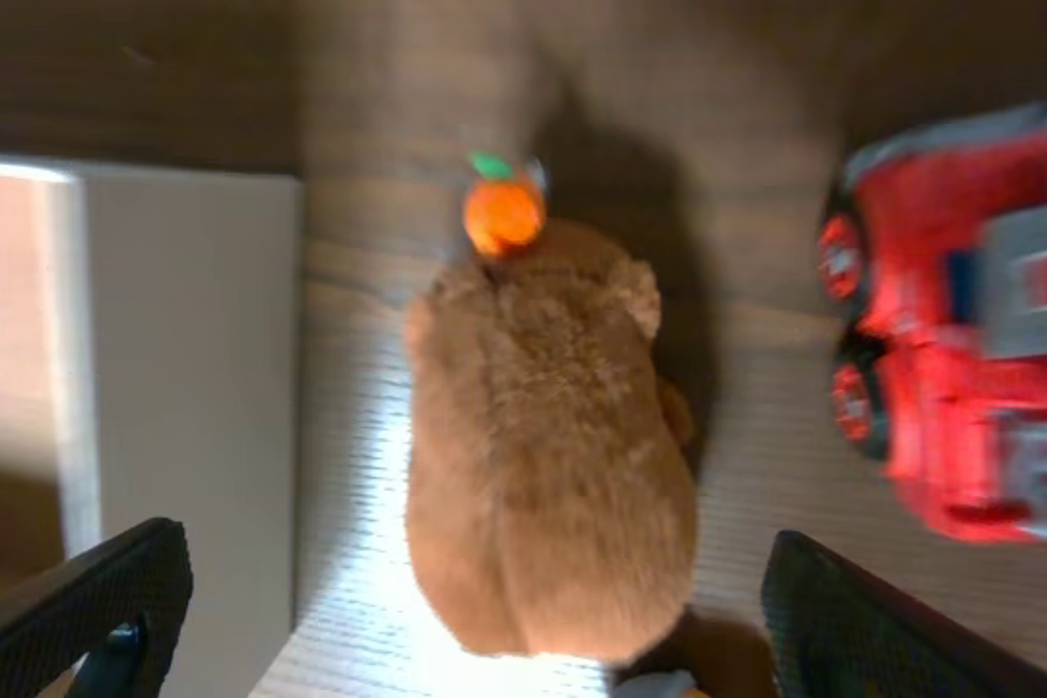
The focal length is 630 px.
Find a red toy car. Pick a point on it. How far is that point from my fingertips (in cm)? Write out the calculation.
Where the fingertips would meet: pixel (466, 577), depth ≈ 9.5 cm
Red toy car: pixel (958, 229), depth ≈ 13.7 cm
Ahead = object depth - fingertip depth = 13.7 - 9.5 = 4.2 cm
Right of the fingertips ≈ 10.8 cm
Down from the fingertips ≈ -6.1 cm
Distance = sqrt(ahead^2 + right^2 + down^2) = sqrt(4.2^2 + 10.8^2 + (-6.1)^2) = 13.1 cm
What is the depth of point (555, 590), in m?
0.138
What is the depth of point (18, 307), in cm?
25.4
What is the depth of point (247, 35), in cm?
20.9
